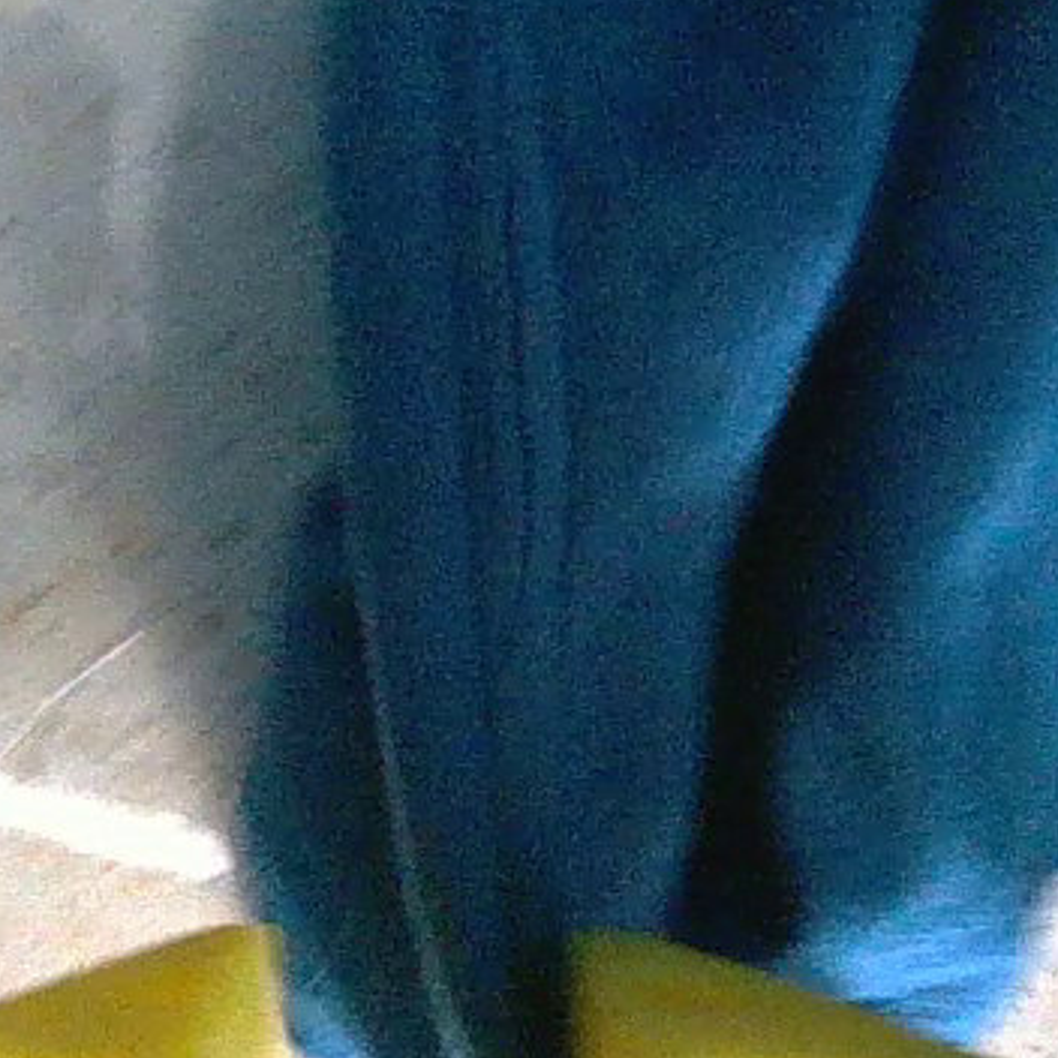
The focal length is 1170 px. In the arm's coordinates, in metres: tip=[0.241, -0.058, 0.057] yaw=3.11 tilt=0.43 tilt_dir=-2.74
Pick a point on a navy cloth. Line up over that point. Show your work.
Navy cloth: at (834, 536)
Where the gripper would land: (418, 987)
Gap right in the image ≈ 0.058 m
Gap up in the image ≈ 0.025 m
Image right, in the arm's axes = (cos(yaw), sin(yaw)) = (cos(3.11), sin(3.11)) = (-1.000, 0.032)
Image up, in the arm's axes = (-sin(yaw), cos(yaw)) = (-0.032, -1.000)
Move = gap right * image right + gap up * image up = 0.058 * (-1.000, 0.032) + 0.025 * (-0.032, -1.000) = (-0.059, -0.023) m
Goal = tip + move = (0.241, -0.058) + (-0.059, -0.023) = (0.182, -0.081) m
Distance to move = sqrt((-0.059)^2 + (-0.023)^2) = 0.063 m
Already lined up (within 0.02 m)? 0.063 >= 0.02, so no
